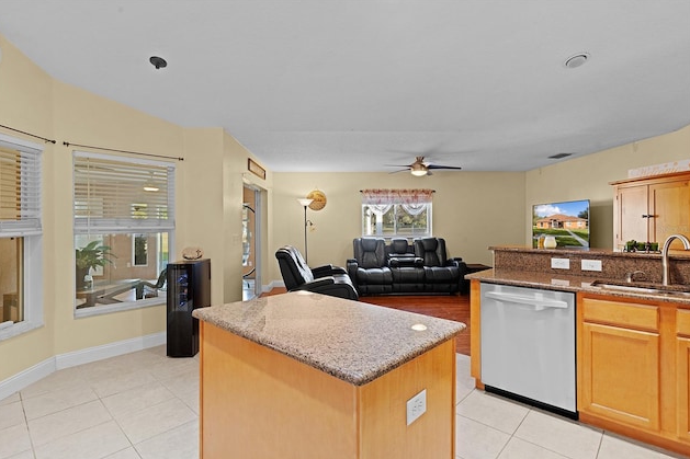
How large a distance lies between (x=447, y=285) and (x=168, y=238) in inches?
171

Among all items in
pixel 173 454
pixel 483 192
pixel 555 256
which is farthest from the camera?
pixel 483 192

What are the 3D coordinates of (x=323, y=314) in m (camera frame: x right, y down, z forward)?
(-0.09, 0.35, 1.31)

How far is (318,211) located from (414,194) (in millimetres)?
2039

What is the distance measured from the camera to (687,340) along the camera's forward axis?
1.64 meters

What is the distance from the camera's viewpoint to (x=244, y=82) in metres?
2.63

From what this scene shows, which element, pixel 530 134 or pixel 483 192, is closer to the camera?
pixel 530 134

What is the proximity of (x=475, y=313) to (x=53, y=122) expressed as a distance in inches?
150

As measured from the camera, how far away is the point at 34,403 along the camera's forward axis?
220 centimetres

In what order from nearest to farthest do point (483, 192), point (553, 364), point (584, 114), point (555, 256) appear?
point (553, 364) → point (555, 256) → point (584, 114) → point (483, 192)

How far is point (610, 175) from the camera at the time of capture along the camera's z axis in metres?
4.84

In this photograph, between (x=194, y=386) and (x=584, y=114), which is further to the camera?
(x=584, y=114)

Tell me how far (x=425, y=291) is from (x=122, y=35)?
5.15 metres

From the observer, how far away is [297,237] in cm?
666

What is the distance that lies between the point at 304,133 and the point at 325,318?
123 inches

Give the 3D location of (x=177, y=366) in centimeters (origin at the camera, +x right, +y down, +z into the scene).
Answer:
(-150, 123, 284)

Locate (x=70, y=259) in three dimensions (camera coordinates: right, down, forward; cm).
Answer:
(-245, 26, 283)

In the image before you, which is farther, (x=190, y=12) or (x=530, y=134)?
(x=530, y=134)

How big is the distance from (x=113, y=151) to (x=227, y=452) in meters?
3.03

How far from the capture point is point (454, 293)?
5618 millimetres

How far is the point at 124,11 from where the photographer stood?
178cm

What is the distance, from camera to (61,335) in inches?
110

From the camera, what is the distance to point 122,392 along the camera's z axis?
7.76 feet
